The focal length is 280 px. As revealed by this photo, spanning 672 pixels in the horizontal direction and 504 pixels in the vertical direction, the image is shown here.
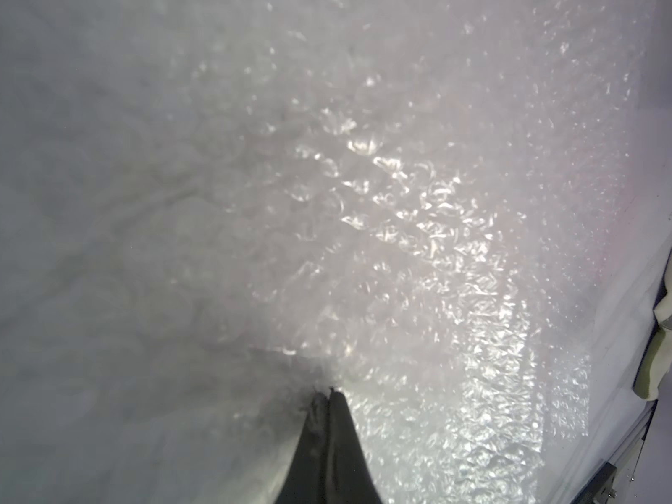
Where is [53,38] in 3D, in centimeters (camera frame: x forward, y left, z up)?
(4.5, 4.6, 3.3)

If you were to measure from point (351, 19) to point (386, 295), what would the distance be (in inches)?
2.93

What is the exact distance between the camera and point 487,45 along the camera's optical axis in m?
0.093

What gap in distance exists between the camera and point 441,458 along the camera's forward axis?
0.461 ft

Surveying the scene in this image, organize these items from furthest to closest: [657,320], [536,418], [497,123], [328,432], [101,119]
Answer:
[657,320] > [536,418] > [497,123] > [328,432] > [101,119]

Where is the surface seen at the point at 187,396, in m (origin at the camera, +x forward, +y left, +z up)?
(0.072, 0.038, -0.034)

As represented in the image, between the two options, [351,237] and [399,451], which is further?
[399,451]

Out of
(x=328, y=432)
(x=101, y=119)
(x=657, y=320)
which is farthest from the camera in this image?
(x=657, y=320)

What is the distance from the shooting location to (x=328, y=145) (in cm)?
7.2

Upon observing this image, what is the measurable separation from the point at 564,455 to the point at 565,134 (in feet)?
0.866

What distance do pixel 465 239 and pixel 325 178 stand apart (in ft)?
0.218

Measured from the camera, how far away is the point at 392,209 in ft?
0.290

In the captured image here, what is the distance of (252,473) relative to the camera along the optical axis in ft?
0.291

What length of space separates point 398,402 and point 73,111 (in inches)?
5.01

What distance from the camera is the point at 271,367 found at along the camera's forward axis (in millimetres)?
83

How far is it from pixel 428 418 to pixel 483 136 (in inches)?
4.46

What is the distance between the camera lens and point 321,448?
0.068 meters

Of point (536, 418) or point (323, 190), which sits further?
point (536, 418)

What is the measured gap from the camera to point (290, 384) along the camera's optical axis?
0.286 feet

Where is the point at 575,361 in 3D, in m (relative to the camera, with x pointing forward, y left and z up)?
(0.211, -0.177, -0.076)

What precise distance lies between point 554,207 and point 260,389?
156 millimetres

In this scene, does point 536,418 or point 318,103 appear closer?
point 318,103

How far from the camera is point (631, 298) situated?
0.262 metres
